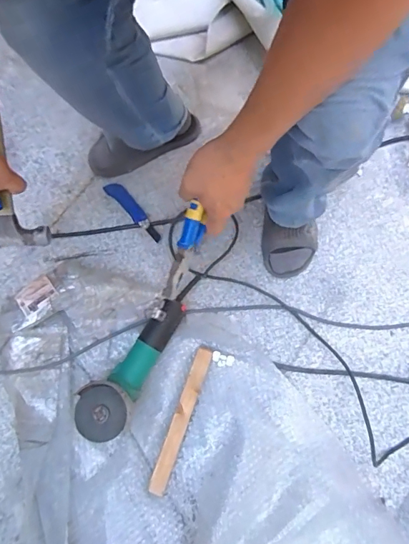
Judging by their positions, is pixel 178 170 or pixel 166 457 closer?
pixel 166 457

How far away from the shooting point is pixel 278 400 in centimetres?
83.8

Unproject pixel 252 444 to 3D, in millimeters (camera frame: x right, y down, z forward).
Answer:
(91, 327, 806)

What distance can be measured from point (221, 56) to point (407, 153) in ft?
1.710

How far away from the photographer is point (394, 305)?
896 mm

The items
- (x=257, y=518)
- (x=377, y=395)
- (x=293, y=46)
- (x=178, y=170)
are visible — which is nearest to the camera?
(x=293, y=46)

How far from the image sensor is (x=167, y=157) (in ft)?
3.301

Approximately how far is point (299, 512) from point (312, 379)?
24.1 centimetres

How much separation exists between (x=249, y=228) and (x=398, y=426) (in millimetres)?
498

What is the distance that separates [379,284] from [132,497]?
654 mm

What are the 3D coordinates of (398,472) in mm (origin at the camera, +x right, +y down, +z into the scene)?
(367, 379, 805)

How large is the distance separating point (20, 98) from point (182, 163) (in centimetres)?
46.8

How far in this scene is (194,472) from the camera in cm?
81.6

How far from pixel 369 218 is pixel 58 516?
2.850ft

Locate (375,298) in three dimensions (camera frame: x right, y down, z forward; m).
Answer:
(0.360, 0.055, 0.900)

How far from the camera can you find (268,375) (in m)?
0.851

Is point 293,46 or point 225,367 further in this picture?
point 225,367

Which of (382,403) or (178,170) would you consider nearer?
(382,403)

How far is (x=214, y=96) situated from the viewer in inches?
41.75

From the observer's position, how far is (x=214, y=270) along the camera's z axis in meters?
0.925

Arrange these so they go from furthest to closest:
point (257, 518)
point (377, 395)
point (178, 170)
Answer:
point (178, 170) → point (377, 395) → point (257, 518)

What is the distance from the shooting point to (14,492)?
0.816 metres

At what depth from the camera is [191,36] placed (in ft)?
3.563
